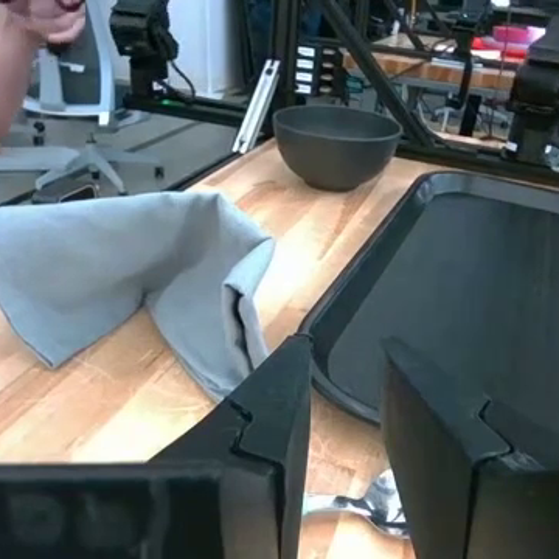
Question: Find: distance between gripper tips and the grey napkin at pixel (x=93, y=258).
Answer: 9.5in.

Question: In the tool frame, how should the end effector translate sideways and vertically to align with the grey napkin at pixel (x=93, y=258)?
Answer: 5.5in to the left, 1.6in down.

